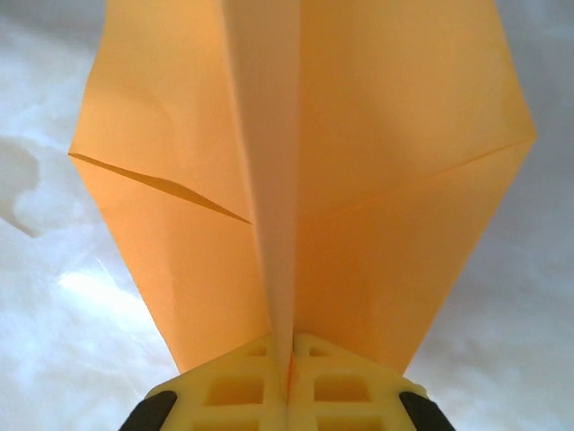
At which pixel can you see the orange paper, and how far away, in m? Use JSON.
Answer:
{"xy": [386, 180], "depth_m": 0.098}

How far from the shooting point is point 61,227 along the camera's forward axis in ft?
0.360

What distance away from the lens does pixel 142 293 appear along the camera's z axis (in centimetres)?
10.0

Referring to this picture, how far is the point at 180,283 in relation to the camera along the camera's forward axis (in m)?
0.098

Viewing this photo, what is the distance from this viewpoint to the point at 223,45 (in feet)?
0.299

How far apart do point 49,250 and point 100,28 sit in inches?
2.72

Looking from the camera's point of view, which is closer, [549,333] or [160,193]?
[160,193]

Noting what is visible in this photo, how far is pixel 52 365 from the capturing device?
0.387 ft

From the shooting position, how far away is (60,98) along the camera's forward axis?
4.05 inches

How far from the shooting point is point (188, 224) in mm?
93

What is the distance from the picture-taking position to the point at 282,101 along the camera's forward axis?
0.314ft

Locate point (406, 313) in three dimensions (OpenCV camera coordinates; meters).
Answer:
(0.036, 0.028, 0.104)

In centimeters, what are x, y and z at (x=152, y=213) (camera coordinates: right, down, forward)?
(-3.6, -0.2, 9.3)

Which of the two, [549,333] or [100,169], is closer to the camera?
[100,169]

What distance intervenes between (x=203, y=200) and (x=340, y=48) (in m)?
0.054

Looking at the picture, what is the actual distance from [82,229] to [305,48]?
0.086 meters

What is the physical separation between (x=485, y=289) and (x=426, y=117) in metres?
0.057
